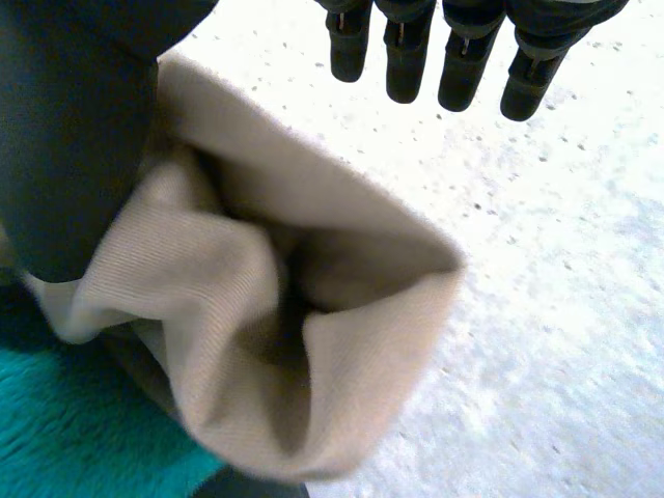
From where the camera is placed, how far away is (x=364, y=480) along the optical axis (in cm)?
51.4

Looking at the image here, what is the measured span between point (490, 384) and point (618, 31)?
50.7cm

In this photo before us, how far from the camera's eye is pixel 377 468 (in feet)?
1.690

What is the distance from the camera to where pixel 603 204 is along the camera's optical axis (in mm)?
530

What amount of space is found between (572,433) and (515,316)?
157 mm

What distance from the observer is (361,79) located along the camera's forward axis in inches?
22.26

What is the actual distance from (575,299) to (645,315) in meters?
0.088

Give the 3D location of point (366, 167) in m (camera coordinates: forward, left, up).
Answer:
(0.554, -0.052, 0.106)

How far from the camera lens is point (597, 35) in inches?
21.77

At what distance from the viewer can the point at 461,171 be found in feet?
1.792

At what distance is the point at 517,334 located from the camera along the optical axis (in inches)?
20.51

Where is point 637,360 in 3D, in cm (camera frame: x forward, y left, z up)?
(50.8, -38.8, -14.5)

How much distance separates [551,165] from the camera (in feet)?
1.770

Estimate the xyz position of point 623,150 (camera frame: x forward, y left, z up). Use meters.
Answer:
(0.536, -0.390, 0.125)

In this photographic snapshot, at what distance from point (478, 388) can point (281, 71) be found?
502mm

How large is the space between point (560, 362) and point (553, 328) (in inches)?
1.71

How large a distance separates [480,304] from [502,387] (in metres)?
0.107

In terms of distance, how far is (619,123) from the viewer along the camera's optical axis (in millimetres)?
539
